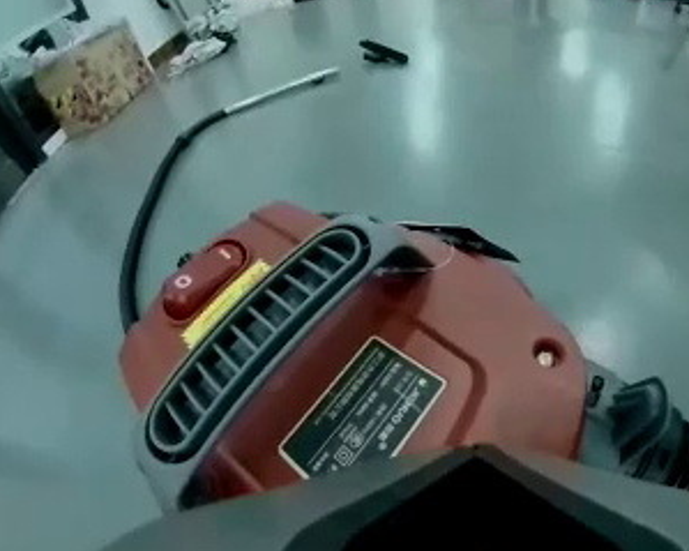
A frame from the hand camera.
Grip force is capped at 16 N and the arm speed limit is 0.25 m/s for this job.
which one is more distant point (607, 261) or point (687, 409)

point (607, 261)

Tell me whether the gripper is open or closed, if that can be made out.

It can't be made out, because only a dark shape shows at the bottom edge and no separate jaws are clear.

Tell me the distance from the camera to the glossy grey floor at (662, 132). (Unit: m) Round it.

The glossy grey floor at (662, 132) sits about 0.79 metres away.

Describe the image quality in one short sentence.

The image is somewhat soft and low in resolution, with a cool tint and wide-angle distortion.

Please verify whether the lens is less than 0.6 metres from point (487, 102). Return a boolean.

false

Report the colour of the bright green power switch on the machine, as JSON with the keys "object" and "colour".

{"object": "power switch", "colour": "red, not bright green"}

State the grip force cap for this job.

16 N

